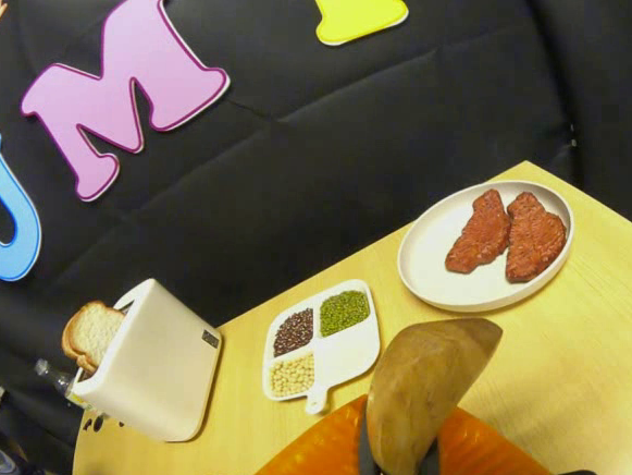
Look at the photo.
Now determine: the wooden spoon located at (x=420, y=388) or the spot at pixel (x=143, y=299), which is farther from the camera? the spot at pixel (x=143, y=299)
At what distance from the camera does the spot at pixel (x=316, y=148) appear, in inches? 22.8 inches
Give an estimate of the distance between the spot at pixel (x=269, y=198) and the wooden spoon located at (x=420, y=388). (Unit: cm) 54.7 centimetres
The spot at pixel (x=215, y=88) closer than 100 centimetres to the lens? yes
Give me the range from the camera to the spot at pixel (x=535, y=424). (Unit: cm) 18.4 centimetres
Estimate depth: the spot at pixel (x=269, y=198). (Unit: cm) 61.2 centimetres
